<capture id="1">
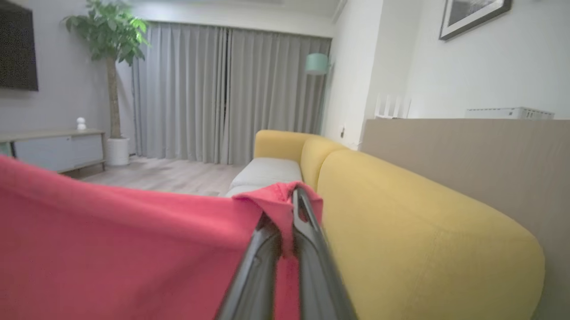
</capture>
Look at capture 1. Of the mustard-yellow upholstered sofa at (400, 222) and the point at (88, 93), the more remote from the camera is the point at (88, 93).
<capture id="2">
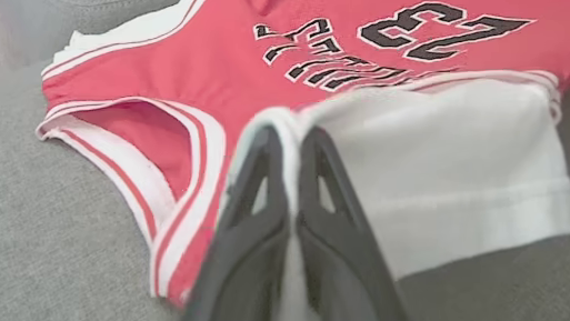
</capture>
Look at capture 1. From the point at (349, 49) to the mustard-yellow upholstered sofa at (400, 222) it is 2220 mm.
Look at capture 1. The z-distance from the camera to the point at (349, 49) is 2182 mm.
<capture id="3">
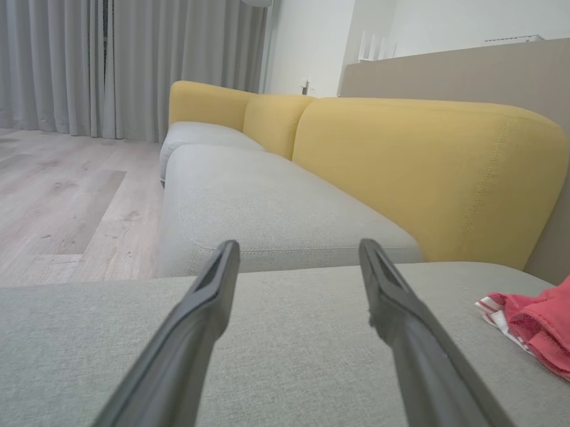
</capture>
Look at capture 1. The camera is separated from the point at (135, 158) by 3331 mm.
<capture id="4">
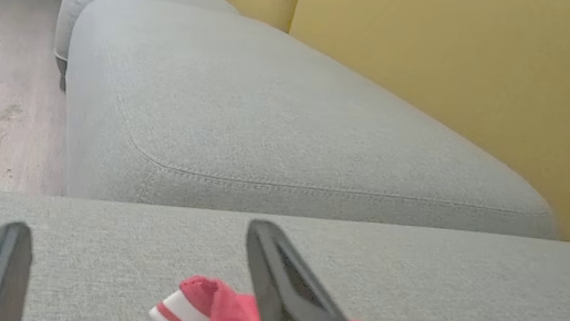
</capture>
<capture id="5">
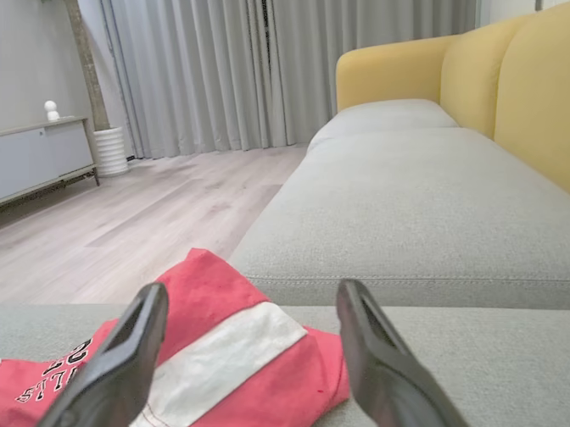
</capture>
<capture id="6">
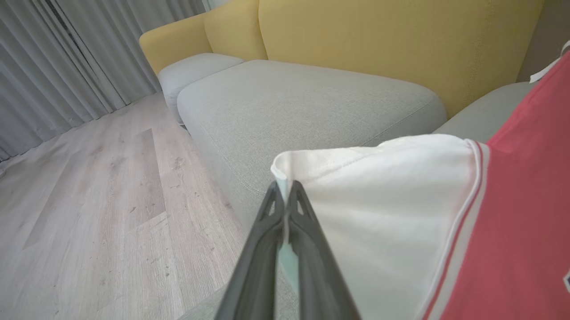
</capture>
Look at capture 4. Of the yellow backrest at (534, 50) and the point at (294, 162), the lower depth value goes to the point at (294, 162).
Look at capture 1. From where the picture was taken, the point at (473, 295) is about 404 mm away.
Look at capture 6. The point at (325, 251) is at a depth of 68 mm.
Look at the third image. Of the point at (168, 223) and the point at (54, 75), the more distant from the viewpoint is the point at (54, 75).
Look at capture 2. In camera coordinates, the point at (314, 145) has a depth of 99 mm.
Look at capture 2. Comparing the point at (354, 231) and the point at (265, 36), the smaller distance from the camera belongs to the point at (354, 231).
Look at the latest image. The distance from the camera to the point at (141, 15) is 2442 mm.
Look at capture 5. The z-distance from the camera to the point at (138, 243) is 1729 mm.
